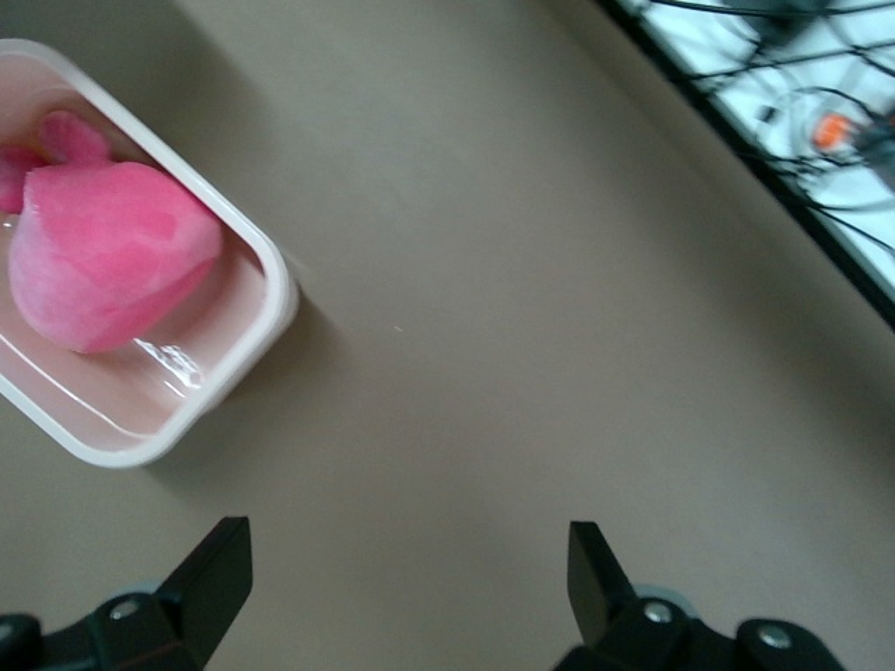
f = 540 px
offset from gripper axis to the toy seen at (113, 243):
left 25 centimetres, up 10 centimetres
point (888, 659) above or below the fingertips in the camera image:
below
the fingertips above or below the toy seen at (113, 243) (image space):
below
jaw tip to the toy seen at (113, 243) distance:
39 centimetres
